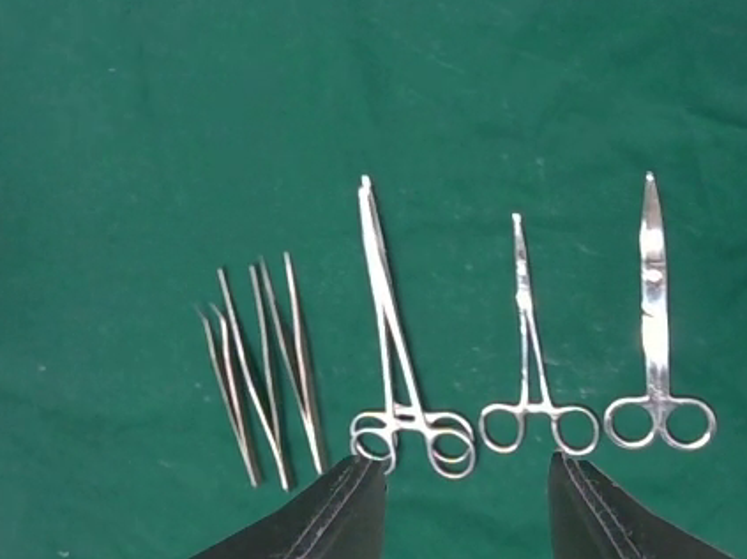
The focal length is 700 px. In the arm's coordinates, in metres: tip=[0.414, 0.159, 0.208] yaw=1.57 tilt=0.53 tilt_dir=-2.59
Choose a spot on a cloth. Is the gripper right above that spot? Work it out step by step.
Cloth: at (129, 124)
Where the gripper would land: (582, 246)
Error right in the image: about -0.240 m
Error up in the image: about 0.048 m
Image right, in the arm's axes = (cos(yaw), sin(yaw)) = (cos(1.57), sin(1.57)) = (0.001, 1.000)
Image up, in the arm's axes = (-sin(yaw), cos(yaw)) = (-1.000, 0.001)
Move = error right * image right + error up * image up = -0.240 * (0.001, 1.000) + 0.048 * (-1.000, 0.001) = (-0.048, -0.240) m
Target = tip + move = (0.414, 0.159) + (-0.048, -0.240) = (0.366, -0.081) m
Distance to move = sqrt((-0.048)^2 + (-0.240)^2) = 0.245 m
Lined up (within 0.02 m)? 0.245 >= 0.02, so no
